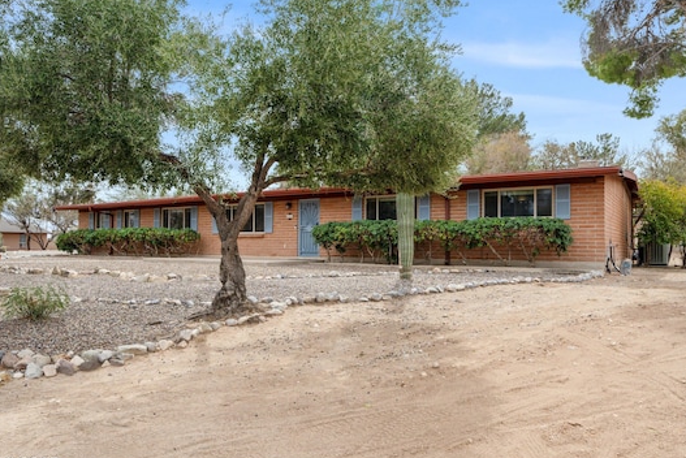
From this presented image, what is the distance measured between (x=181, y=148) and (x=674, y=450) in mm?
5135

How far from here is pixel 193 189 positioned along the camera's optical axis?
20.0 feet

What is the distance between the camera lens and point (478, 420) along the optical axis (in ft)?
10.9

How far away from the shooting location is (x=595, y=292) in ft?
24.4

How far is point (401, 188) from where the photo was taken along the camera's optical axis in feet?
23.0

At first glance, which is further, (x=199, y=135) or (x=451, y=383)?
(x=199, y=135)

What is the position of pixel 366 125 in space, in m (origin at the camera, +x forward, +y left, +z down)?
(5.76, -0.26, -1.15)

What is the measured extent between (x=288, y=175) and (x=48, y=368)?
315 cm

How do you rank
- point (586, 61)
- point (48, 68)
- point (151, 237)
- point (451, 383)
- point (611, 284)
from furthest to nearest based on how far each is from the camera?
point (151, 237) > point (586, 61) > point (611, 284) > point (48, 68) > point (451, 383)

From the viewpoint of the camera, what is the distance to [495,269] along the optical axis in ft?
40.6

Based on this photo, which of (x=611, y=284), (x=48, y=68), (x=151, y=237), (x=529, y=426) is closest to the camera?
(x=529, y=426)

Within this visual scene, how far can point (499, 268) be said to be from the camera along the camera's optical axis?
1274cm

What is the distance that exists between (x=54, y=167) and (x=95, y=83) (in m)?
1.36

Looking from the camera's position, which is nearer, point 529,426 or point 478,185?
point 529,426

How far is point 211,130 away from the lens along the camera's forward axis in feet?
17.7

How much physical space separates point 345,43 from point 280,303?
3.52 metres

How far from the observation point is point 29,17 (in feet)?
18.4

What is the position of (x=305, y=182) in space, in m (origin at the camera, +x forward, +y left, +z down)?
(6.57, 0.47, -0.58)

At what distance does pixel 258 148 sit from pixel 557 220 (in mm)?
9284

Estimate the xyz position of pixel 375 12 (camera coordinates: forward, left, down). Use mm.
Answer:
(5701, -362, -2402)

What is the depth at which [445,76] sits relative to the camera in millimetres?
6227

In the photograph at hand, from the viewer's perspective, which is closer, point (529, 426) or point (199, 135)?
point (529, 426)

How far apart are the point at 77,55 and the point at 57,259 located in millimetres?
15824
